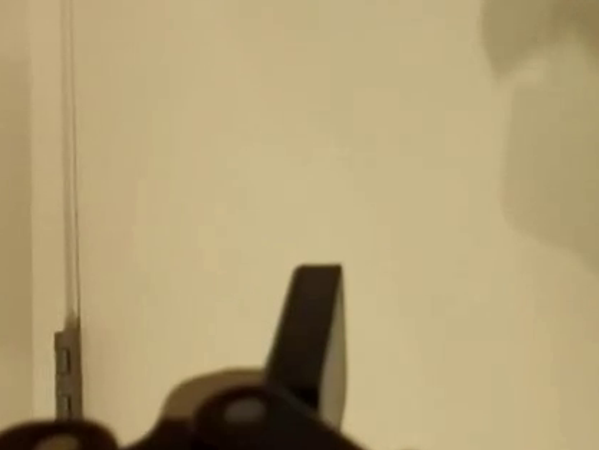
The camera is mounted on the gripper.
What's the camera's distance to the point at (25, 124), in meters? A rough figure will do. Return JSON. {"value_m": 1.02}
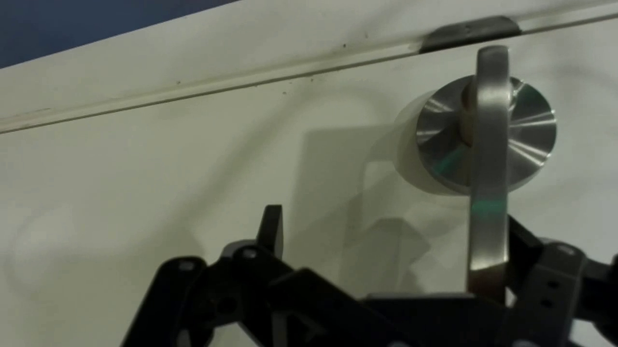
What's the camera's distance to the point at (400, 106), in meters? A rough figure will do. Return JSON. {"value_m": 0.23}
